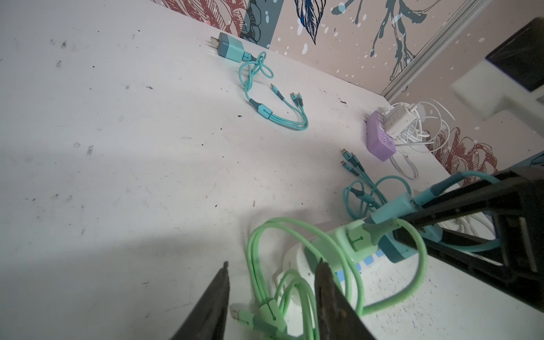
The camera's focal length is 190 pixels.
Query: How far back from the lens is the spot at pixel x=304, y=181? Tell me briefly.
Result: Somewhere near 10.8 in.
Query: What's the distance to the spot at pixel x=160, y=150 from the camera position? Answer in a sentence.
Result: It's 7.9 in away.
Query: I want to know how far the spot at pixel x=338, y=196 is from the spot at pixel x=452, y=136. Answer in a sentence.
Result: I'd say 24.6 in.
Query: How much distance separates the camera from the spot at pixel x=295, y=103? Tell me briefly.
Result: Approximately 15.7 in.
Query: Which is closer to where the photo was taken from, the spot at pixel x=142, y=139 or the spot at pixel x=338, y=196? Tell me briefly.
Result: Looks like the spot at pixel x=142, y=139.
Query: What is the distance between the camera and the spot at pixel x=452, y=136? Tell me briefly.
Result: About 25.0 in from the camera.
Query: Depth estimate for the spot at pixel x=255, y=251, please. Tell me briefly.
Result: Roughly 7.1 in.
